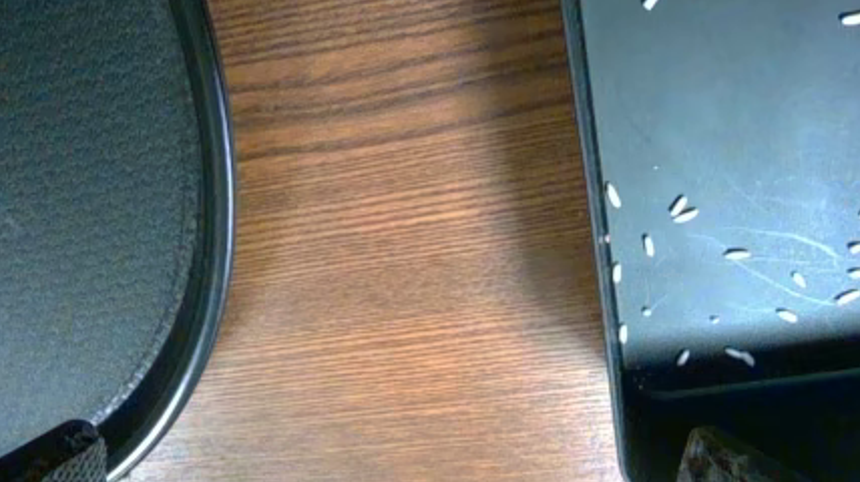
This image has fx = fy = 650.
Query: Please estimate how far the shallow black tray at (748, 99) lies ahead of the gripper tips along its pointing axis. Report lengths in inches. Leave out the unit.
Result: 3.9
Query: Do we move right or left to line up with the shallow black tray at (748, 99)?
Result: right
